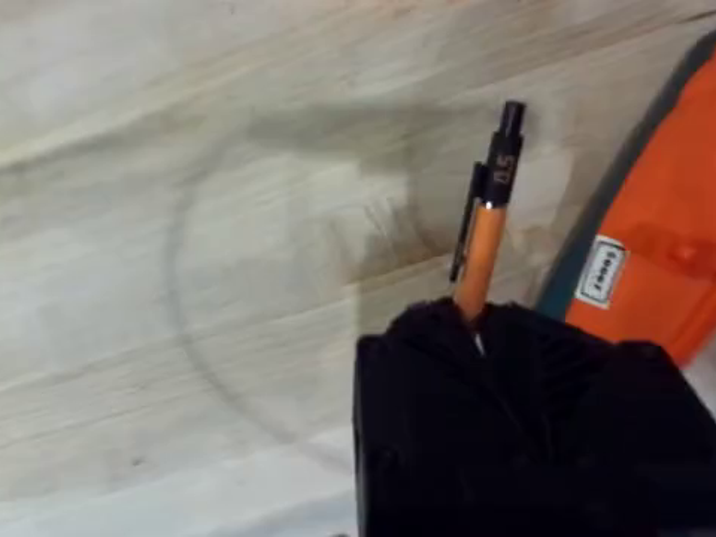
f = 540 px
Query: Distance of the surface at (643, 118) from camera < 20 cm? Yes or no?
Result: no
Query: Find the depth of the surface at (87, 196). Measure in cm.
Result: roughly 34.2 cm
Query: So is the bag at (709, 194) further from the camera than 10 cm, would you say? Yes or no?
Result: yes
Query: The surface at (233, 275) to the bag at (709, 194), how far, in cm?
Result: roughly 26.2 cm
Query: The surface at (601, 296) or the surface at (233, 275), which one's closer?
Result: the surface at (601, 296)
